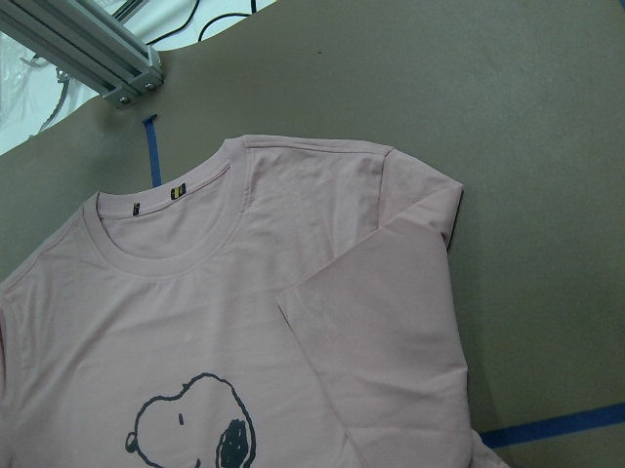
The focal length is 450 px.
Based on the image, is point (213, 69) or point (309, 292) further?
point (213, 69)

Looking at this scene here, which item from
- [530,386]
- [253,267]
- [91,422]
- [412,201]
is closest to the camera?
[530,386]

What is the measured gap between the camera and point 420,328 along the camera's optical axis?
305 millimetres

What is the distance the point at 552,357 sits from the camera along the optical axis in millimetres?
273

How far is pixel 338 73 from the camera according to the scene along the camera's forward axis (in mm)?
383

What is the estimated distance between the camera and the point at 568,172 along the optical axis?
295 millimetres

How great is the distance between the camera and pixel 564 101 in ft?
1.006

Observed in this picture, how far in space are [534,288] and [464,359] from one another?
0.064 meters

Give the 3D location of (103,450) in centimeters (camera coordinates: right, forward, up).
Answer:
(-17.8, 38.1, -18.5)

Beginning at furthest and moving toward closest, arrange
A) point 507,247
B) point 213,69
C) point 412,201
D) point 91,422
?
1. point 213,69
2. point 91,422
3. point 412,201
4. point 507,247

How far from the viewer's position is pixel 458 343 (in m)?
0.293

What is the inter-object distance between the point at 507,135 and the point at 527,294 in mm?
112

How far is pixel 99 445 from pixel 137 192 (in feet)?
0.745

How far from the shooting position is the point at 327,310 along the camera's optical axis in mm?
332

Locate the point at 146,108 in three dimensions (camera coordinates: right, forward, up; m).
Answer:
(-0.169, 0.457, 0.126)

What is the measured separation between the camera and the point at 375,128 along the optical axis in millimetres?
357

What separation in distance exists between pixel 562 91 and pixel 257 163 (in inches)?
9.34

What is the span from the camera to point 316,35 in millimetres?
401

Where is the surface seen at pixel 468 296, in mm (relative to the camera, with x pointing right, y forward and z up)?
(103, 301, -43)

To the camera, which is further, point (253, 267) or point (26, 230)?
point (26, 230)

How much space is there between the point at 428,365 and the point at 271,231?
158 millimetres

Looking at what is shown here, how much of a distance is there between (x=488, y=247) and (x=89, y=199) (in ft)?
1.248

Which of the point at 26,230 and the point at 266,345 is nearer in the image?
the point at 266,345
